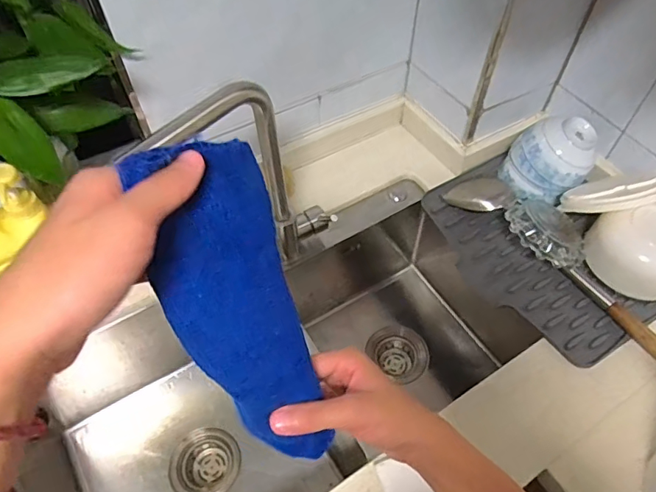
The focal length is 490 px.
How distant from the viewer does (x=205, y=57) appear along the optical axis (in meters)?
0.65

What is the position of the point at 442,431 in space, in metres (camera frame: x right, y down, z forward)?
(0.083, 0.133, 0.351)

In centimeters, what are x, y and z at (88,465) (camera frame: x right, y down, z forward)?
(-36.6, 33.6, 76.9)

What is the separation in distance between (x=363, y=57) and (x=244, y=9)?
0.23 meters

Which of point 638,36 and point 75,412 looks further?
point 75,412

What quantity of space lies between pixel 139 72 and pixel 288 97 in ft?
0.77

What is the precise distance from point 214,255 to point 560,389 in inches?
21.50

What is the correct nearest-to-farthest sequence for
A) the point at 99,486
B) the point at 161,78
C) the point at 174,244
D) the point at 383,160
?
the point at 174,244, the point at 161,78, the point at 99,486, the point at 383,160

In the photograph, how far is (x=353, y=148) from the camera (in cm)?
89.3

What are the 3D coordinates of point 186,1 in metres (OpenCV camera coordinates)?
(-0.168, -0.291, 0.594)

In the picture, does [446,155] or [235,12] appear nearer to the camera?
[235,12]

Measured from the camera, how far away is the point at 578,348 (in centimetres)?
66.2

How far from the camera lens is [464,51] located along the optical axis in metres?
0.76

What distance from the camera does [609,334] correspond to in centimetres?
67.3

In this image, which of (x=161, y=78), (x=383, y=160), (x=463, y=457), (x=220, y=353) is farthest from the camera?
(x=383, y=160)

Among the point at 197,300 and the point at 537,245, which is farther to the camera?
the point at 537,245

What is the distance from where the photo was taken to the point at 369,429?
13.46 inches

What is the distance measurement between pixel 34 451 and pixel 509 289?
26.74 inches

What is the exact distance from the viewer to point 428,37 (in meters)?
0.79

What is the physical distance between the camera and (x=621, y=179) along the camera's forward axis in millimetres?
772

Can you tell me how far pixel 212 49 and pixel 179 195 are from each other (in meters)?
0.48

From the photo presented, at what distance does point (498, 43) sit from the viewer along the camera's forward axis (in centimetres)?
66.8

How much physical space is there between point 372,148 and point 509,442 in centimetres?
53.6
